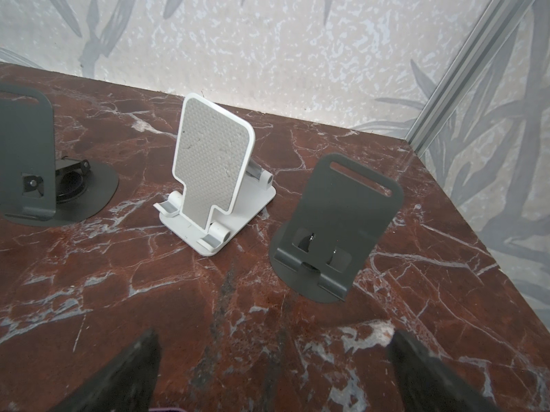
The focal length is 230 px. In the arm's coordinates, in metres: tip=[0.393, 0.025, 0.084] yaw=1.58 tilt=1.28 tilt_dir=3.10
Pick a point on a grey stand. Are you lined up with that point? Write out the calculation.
Grey stand: pixel (320, 248)
Going straight down, the gripper lands at: (249, 386)
Gap right in the image: about 0.043 m
Gap up in the image: about 0.070 m
Image right, in the arm's axes = (cos(yaw), sin(yaw)) = (cos(1.58), sin(1.58)) = (-0.009, 1.000)
Image up, in the arm's axes = (-sin(yaw), cos(yaw)) = (-1.000, -0.009)
Move = gap right * image right + gap up * image up = 0.043 * (-0.009, 1.000) + 0.070 * (-1.000, -0.009) = (-0.070, 0.042) m
New position = tip + move = (0.393, 0.025) + (-0.070, 0.042) = (0.323, 0.067) m
Distance to move = sqrt((-0.070)^2 + 0.042^2) = 0.082 m
Lined up (within 0.02 m)? 0.082 >= 0.02, so no
